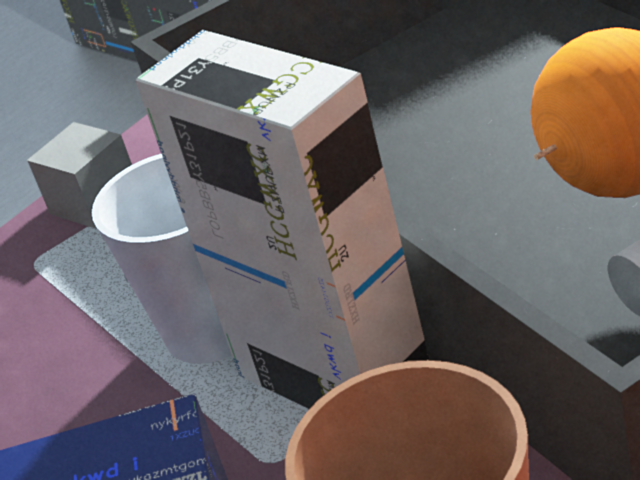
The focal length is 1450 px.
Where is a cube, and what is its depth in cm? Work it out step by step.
Location: (78, 170)
Opposite edges: (51, 214), (98, 129)
Size in pixels = √((98 - 51)² + (214 - 129)²) = 97 px
True size ≈ 5.4 cm
Distance from the camera = focal length · true size / size in pixels = 1450 · 5.4 / 97 = 80.7 cm
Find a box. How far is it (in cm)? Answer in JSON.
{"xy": [285, 212], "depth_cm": 54.7}
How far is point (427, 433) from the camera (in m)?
0.495
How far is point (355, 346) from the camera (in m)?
0.575
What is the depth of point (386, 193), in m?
0.562
